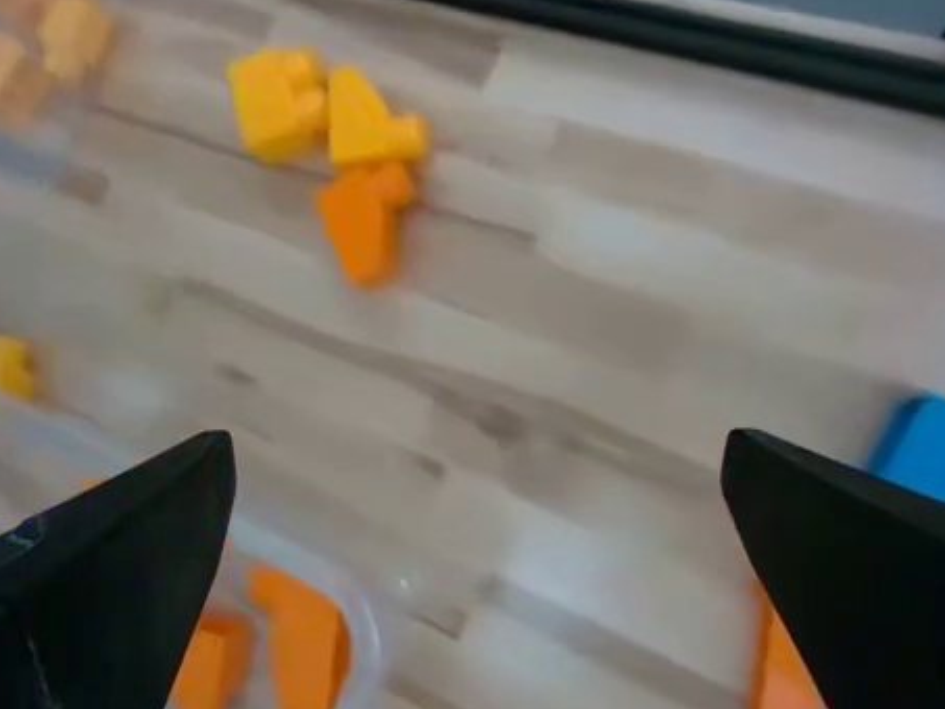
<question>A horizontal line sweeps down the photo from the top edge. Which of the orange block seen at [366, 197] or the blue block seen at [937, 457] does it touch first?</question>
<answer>the orange block</answer>
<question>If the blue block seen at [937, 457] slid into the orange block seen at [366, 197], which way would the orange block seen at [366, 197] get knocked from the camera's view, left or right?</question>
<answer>left</answer>
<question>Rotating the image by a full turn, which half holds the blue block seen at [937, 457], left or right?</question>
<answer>right</answer>
